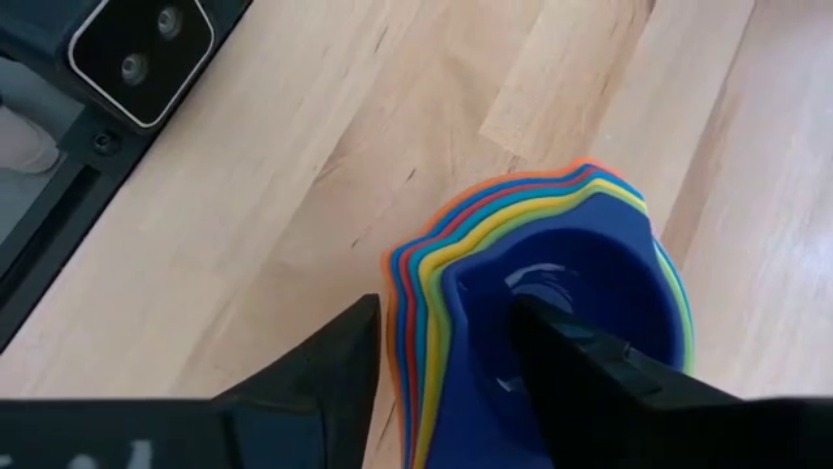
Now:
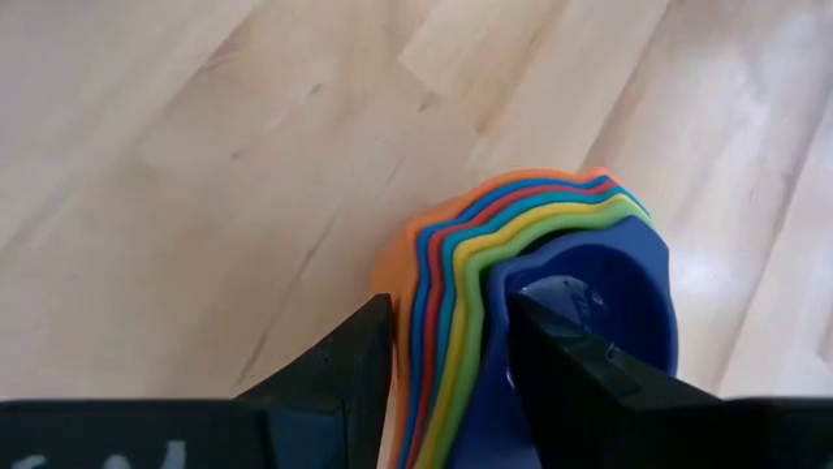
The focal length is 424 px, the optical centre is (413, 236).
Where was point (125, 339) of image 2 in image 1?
hidden
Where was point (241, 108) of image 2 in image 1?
[353, 203]
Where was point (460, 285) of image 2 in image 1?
moved
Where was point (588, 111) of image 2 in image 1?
[677, 140]
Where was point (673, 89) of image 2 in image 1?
[772, 96]
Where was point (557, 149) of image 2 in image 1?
[650, 184]
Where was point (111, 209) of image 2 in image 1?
[263, 304]
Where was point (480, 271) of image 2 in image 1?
moved
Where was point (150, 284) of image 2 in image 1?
hidden
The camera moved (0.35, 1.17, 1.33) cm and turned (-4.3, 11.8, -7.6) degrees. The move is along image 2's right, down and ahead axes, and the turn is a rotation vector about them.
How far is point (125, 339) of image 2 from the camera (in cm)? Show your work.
Match in image 1: hidden, so can't triangulate
Depth ≈ 11.7 cm
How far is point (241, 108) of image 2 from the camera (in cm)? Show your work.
Match in image 1: (353, 203)
Lens distortion: small
Without the rotation = (353, 203) rotated by (4.3, -11.8, 7.6) degrees = (267, 154)
Shift in y = 154 - 108 = 46 px
Pixels from centre = 154 - 236 = -82 px
Depth = (focal length × move down - pixels from centre × move ahead) / shift = (424 × 1.17 - (-82) × 1.33) / 46 = (496.08 - (-109.06)) / 46 = 605.14 / 46 = 13.2 cm
